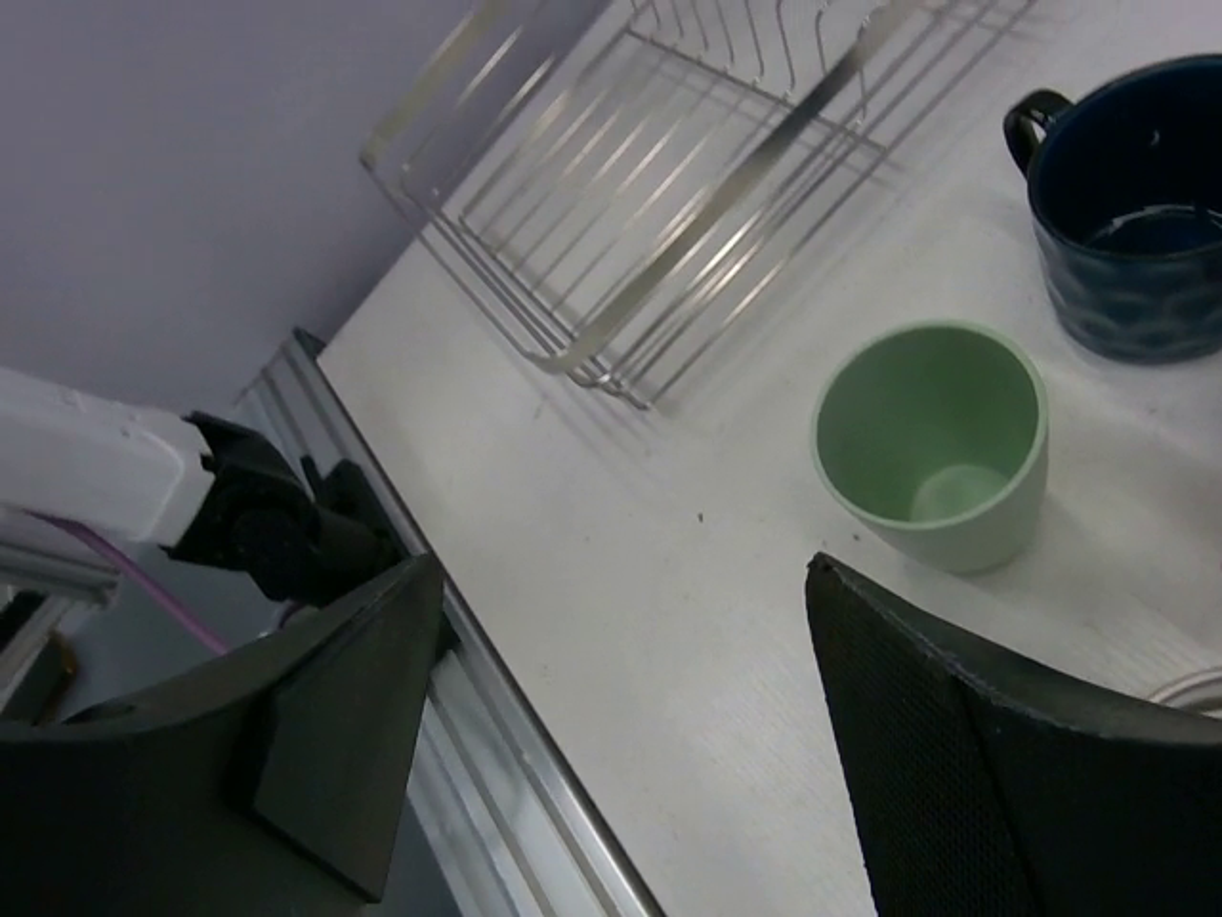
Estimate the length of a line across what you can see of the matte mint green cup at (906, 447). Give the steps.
Real size ≈ 7.6 cm
Opposite edges: (814, 447), (1047, 447)
Apparent size = 1047 - 814 = 233 px
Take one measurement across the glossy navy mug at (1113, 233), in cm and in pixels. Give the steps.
Real size ≈ 10.9 cm
Opposite edges: (1113, 81), (1113, 358)
Apparent size = 358 - 81 = 277 px
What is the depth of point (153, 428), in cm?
38.4
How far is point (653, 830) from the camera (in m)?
0.357
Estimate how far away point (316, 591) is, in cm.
46.1
